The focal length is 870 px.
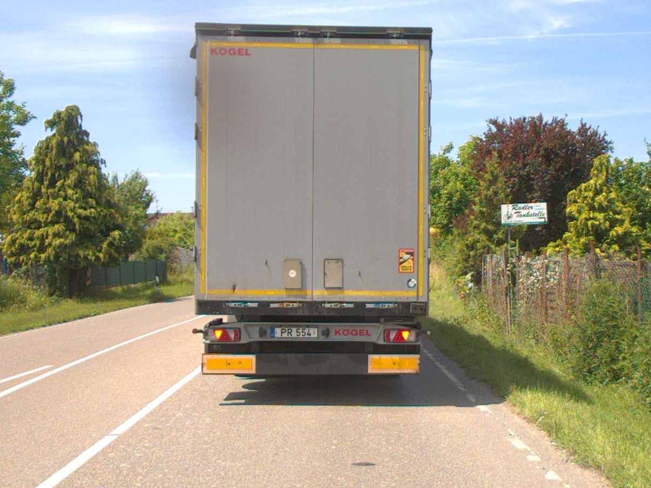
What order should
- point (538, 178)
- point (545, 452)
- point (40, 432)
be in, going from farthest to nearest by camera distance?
point (538, 178) > point (40, 432) > point (545, 452)

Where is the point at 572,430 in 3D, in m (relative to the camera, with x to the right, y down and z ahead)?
(2.13, 1.54, 7.42)

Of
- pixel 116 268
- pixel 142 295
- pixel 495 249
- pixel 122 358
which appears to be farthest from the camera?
pixel 142 295

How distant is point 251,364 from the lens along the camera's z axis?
30.9 feet

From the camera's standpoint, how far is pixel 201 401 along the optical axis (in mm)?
9697

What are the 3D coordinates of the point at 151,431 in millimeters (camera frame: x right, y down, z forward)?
(-1601, 1645, 8072)

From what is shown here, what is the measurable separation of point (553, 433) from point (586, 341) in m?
4.25

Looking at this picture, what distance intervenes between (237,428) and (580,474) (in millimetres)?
3317

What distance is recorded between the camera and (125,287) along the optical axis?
4363 cm

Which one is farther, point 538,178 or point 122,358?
point 538,178

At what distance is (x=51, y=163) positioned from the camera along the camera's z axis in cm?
3568

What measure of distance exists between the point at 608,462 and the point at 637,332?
489 cm

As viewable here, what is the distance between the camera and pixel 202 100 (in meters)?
9.39

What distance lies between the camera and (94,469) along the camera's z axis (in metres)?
6.58

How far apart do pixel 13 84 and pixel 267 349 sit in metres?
46.6

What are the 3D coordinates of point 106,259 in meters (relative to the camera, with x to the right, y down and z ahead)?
(-8.67, 0.60, 35.11)

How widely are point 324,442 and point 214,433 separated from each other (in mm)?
1137

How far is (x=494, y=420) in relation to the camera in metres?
8.59

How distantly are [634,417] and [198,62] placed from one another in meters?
5.82

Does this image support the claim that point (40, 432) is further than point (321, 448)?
Yes

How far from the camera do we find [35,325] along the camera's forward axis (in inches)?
933

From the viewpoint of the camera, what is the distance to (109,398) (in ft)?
33.1

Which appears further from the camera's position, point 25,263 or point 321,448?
point 25,263
